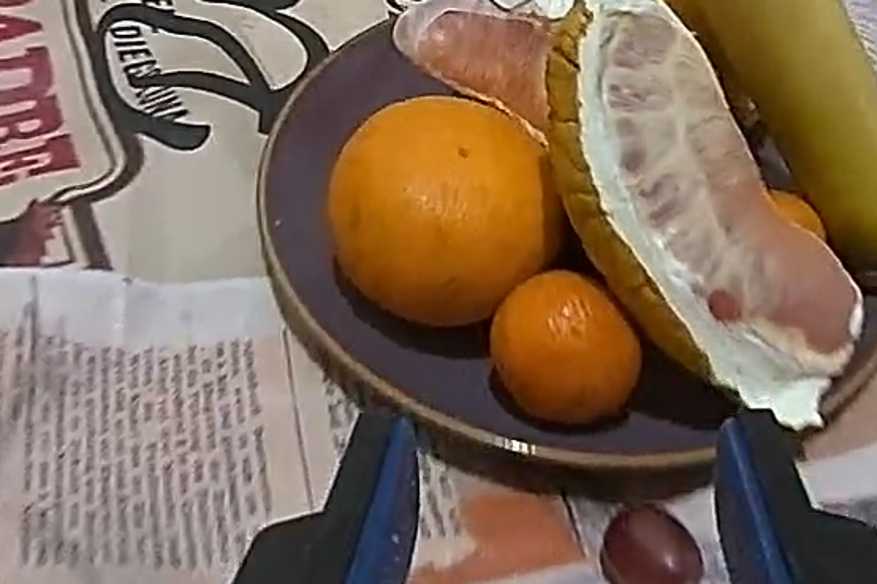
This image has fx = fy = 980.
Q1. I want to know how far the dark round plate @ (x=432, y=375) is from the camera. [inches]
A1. Roughly 9.5 inches.

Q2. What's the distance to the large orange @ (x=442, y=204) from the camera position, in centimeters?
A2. Roughly 23.5 centimeters.

